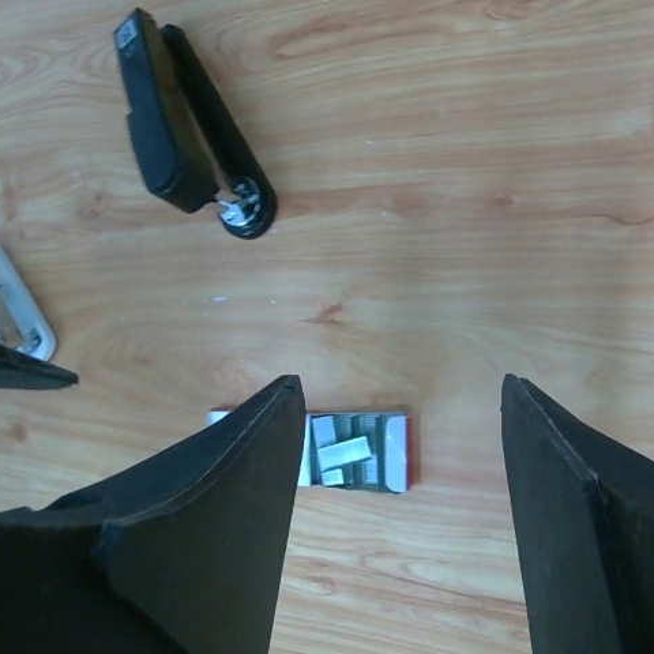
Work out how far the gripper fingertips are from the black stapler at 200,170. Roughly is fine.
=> 19 centimetres.
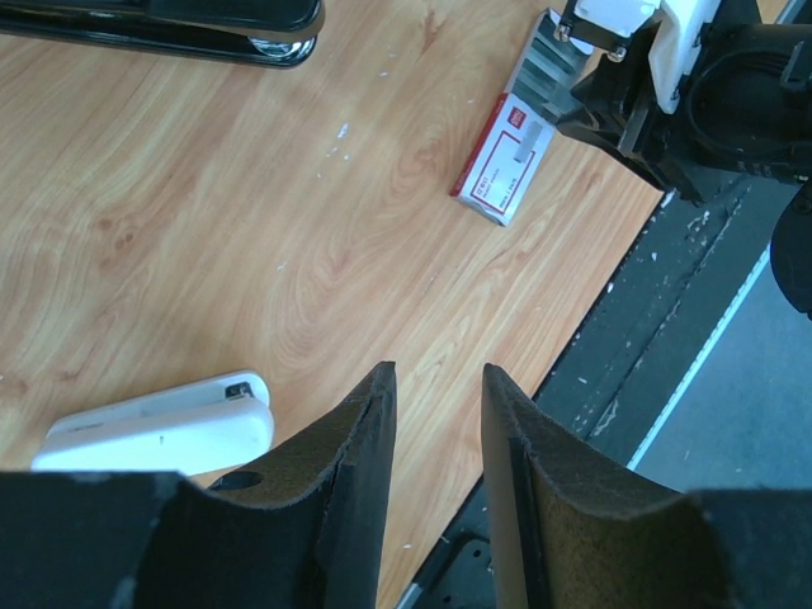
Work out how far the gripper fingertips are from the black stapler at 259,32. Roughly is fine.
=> 16 centimetres.
